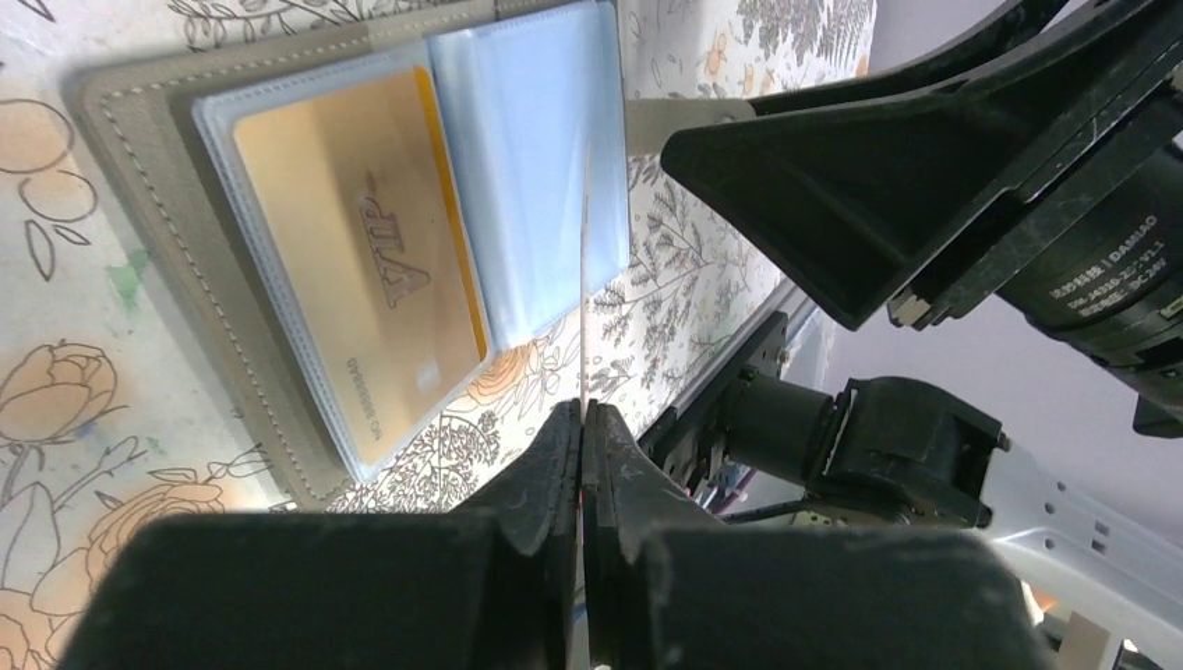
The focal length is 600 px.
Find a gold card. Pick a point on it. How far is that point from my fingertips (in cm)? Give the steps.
Where the fingertips would meet: pixel (585, 417), depth ≈ 14.9 cm
Gold card: pixel (342, 152), depth ≈ 12.9 cm
Ahead = object depth - fingertip depth = 12.9 - 14.9 = -2.0 cm
Right of the fingertips ≈ -5.2 cm
Down from the fingertips ≈ -5.9 cm
Straight-line distance = √(ahead² + right² + down²) = √((-2.0)² + (-5.2)² + (-5.9)²) = 8.1 cm
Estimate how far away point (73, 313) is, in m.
0.106
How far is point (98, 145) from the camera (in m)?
0.103
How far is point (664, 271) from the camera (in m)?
0.297
